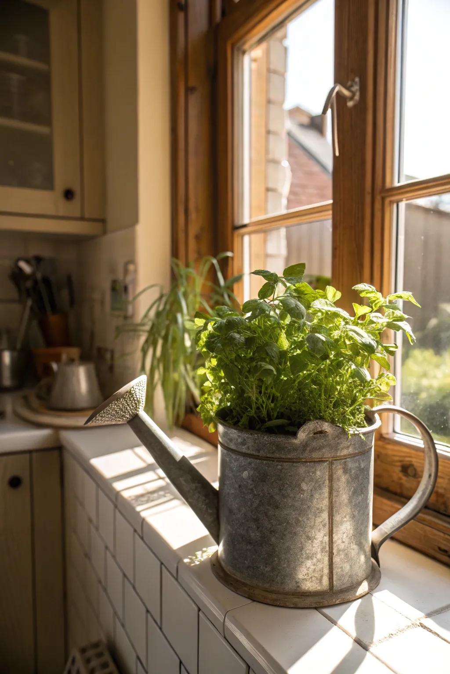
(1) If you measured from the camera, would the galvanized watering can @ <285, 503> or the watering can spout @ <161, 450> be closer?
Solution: the galvanized watering can
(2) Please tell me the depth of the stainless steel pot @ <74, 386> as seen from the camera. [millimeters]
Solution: ~1520 millimeters
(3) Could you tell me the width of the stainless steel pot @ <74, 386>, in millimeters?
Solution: ~118 millimeters
